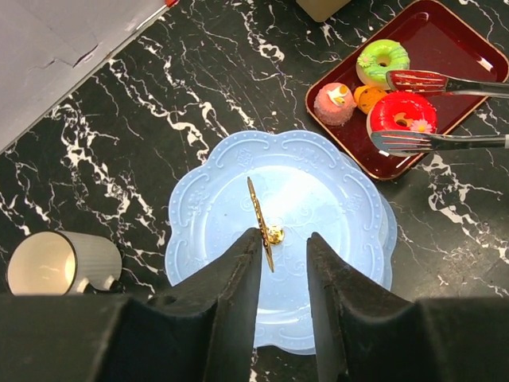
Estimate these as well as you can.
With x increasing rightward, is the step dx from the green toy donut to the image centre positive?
no
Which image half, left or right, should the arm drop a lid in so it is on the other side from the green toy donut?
left
